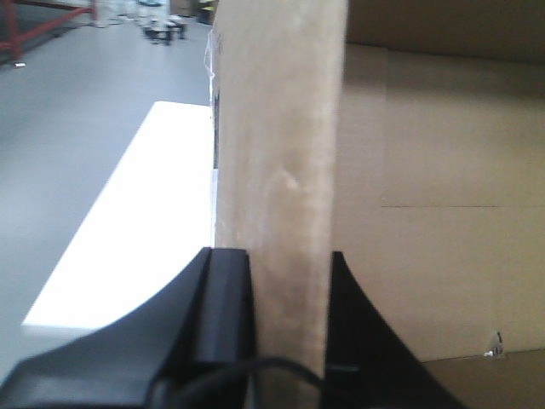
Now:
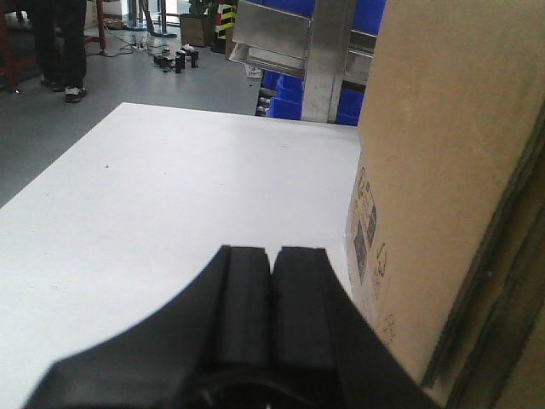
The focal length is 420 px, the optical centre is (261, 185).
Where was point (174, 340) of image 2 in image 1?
on the gripper
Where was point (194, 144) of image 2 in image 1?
[105, 193]
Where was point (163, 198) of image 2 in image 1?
[85, 255]
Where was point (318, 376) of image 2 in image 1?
on the gripper
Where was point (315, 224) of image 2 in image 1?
hidden
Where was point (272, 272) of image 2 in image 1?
on the gripper
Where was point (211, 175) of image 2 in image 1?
[122, 226]
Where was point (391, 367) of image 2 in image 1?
on the gripper
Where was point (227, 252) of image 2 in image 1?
on the gripper
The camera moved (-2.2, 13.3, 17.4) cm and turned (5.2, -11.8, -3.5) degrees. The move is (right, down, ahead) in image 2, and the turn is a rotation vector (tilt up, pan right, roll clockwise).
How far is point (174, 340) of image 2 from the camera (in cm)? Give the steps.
In image 1: it moves with the camera, so can't triangulate
Depth by eye ≈ 7.0 cm
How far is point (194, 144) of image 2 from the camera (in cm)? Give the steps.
In image 1: (105, 193)
Lens distortion: small
With the camera's turn undone = (105, 193) rotated by (-5.2, 11.8, 3.5) degrees = (196, 223)
Parallax in y = 223 − 144 = 79 px
Pixels from centre = 223 − 185 = 38 px
Depth = (focal length × move down − pixels from centre × move ahead) ÷ parallax = (420 × 13.3 − 38 × 17.4) ÷ 79 = (5586 − 661.2) ÷ 79 = 4924.8 ÷ 79 = 62.3 cm
